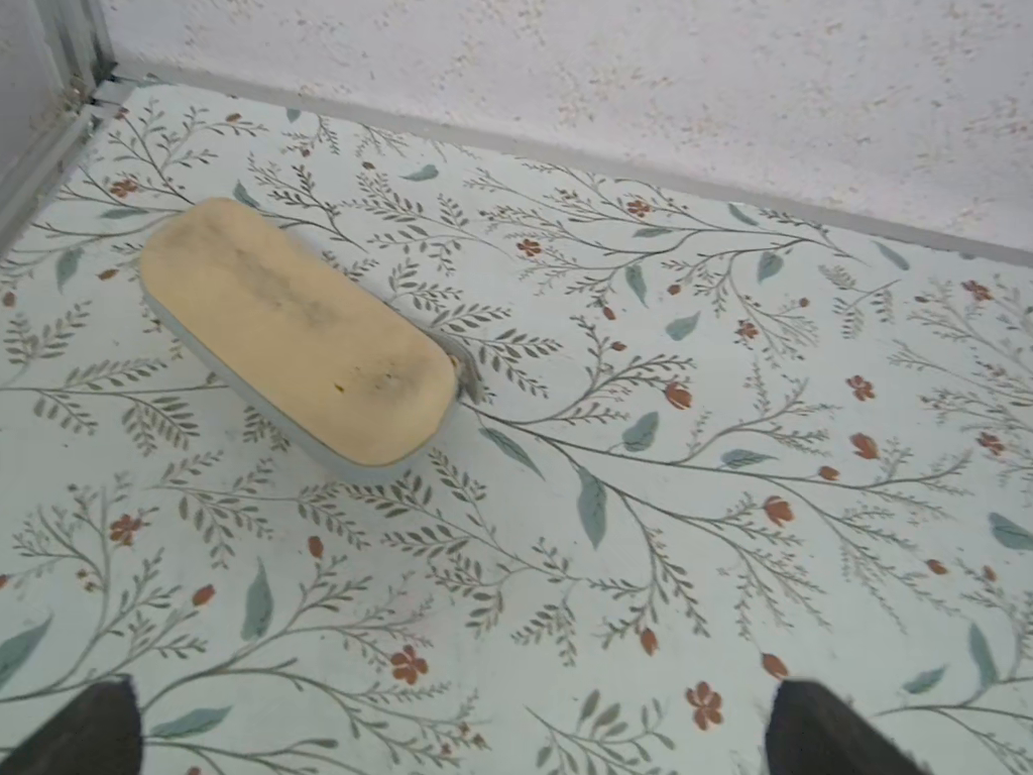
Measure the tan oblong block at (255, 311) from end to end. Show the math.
True size ≈ 17.4 cm
Edge pixels: (149, 236), (433, 439)
Apparent size = √((433 − 149)² + (439 − 236)²) = 349 px
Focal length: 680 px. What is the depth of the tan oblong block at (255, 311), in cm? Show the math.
Distance = focal length × true size ÷ apparent size = 680 × 17.4 ÷ 349 = 33.9 cm
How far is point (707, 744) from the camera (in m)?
0.281
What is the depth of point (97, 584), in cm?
29.0
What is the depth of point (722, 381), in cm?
39.1
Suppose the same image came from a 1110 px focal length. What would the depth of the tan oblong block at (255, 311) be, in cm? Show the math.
Distance = focal length × true size ÷ apparent size = 1110 × 17.4 ÷ 349 = 55.3 cm
